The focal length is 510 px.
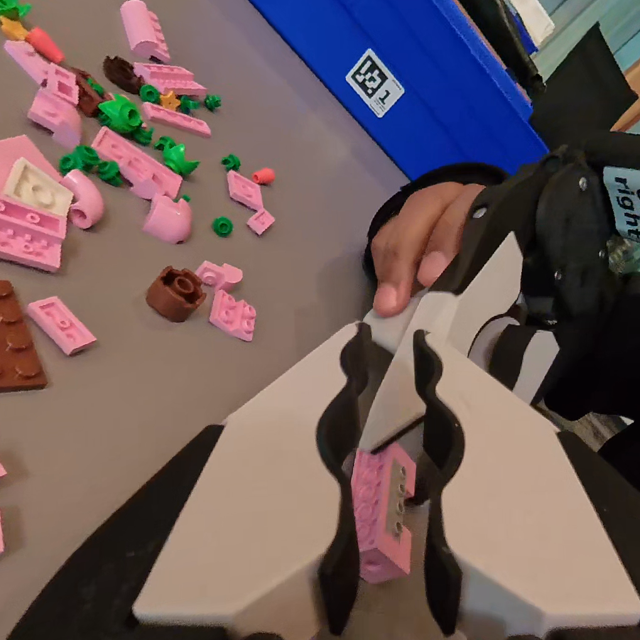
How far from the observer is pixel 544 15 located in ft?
7.712

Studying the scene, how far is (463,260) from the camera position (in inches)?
7.34

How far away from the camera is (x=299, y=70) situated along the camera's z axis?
0.425 meters

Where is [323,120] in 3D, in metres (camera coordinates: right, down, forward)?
(0.009, -0.144, 0.396)

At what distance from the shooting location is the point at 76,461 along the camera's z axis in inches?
5.38

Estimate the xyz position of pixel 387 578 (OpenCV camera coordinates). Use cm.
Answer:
(2.4, 8.8, 16.2)

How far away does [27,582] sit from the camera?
0.114 m

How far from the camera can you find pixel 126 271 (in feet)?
0.613

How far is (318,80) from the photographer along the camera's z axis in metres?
0.443

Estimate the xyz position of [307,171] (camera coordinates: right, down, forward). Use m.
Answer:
(-0.003, -0.089, 0.329)

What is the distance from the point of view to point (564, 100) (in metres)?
2.029

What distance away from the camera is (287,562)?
0.068 meters
